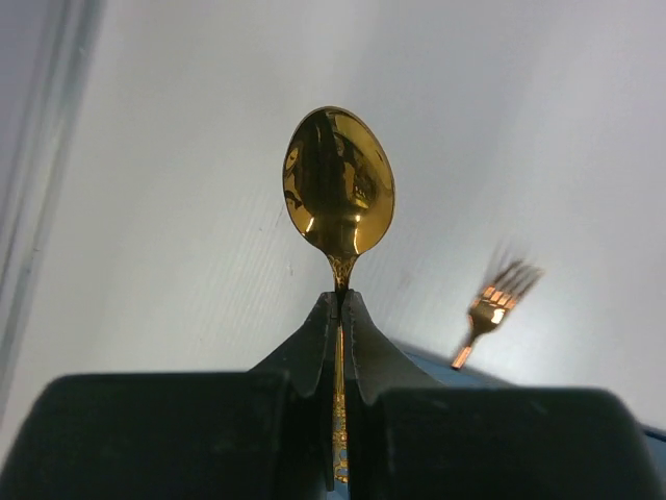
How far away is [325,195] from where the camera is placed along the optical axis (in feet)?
0.44

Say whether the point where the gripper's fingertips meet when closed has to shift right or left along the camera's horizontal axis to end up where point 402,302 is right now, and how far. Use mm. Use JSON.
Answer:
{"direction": "right", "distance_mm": 44}

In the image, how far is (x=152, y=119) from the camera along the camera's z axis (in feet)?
0.94

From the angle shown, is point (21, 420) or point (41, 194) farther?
point (21, 420)

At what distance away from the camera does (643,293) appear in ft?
0.88

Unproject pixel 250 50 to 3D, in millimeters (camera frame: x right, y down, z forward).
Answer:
(-60, -135, 273)

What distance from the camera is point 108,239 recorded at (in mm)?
304

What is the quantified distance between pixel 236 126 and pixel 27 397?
0.28 m

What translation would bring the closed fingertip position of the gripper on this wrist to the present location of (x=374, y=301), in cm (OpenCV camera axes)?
(2.4, 1.7, 13.9)

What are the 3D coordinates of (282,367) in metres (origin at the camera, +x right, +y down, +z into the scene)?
(-0.011, 0.024, 0.082)

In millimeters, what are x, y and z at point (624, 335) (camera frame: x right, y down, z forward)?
(194, 58, 273)

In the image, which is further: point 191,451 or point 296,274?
point 296,274

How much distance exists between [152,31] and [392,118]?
0.581 feet

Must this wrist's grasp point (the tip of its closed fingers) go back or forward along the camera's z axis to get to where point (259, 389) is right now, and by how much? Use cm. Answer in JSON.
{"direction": "back", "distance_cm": 11.5}

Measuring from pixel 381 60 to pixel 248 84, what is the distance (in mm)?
91

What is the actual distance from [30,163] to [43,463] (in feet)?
1.18

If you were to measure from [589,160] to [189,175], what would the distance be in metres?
0.27

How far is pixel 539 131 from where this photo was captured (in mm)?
260

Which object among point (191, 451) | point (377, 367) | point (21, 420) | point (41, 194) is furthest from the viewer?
point (21, 420)

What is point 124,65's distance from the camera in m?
0.28

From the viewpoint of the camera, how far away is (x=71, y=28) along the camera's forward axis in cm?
29.0

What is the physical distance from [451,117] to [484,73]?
0.03m

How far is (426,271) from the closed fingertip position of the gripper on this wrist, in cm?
14.5

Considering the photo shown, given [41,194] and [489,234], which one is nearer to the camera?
[489,234]

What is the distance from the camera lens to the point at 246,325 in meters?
0.30

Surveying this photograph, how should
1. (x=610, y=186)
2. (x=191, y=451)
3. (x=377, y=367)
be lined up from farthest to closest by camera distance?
(x=610, y=186)
(x=377, y=367)
(x=191, y=451)

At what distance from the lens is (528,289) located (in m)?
0.28
